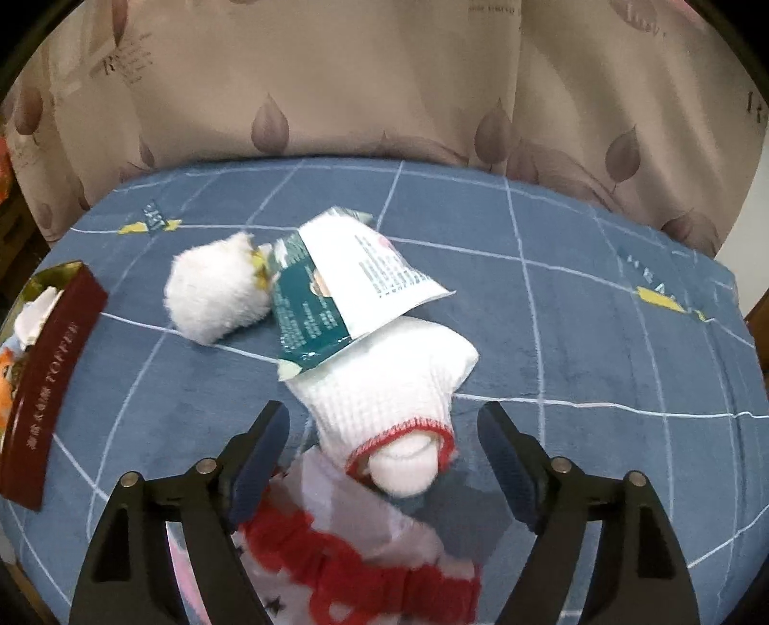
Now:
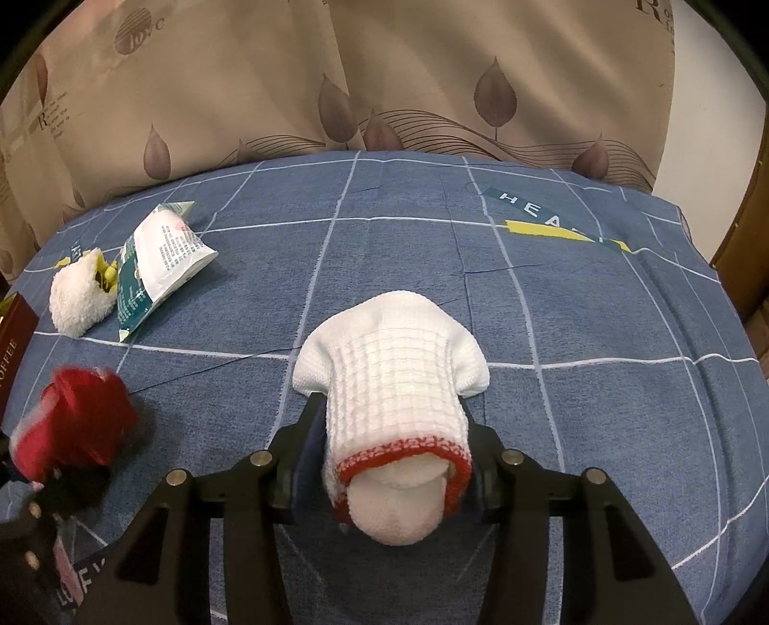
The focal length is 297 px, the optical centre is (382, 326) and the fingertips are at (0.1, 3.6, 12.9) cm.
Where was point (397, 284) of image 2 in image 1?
[591, 344]
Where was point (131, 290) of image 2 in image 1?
[307, 308]
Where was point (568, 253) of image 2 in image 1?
[673, 323]
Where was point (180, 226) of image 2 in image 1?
[384, 242]
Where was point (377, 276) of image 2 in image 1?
[576, 332]
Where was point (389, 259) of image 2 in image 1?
[579, 316]
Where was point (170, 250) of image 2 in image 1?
[381, 272]
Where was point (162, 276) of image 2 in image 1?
[372, 304]
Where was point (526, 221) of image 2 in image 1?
[647, 288]
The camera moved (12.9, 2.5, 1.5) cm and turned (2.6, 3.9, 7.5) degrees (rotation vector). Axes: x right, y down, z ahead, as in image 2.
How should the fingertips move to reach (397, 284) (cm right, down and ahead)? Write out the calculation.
Match in image 1: (591, 344)
Lens distortion: too large to triangulate
Depth ≈ 16.8 cm
Right of the camera = (x - centre x) * depth / focal length = (397 - 382) * 16.8 / 297 = 0.8 cm
Down from the camera = (y - centre y) * depth / focal length = (284 - 326) * 16.8 / 297 = -2.4 cm
From the fingertips = (right, down, depth) - fingertips = (0.8, -2.4, 16.8) - (0.1, 3.6, 12.9) = (0.7, -6.0, 3.9) cm
Between the fingers? no
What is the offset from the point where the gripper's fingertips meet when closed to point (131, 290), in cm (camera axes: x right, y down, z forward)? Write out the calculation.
Match in image 1: (307, 308)
Lens distortion: too large to triangulate
Depth ≈ 14.7 cm
Right of the camera ≈ -17.1 cm
Down from the camera ≈ -2.5 cm
From the fingertips = (right, down, depth) - fingertips = (-17.1, -2.5, 14.7) - (0.1, 3.6, 12.9) = (-17.2, -6.1, 1.8) cm
Between the fingers? no
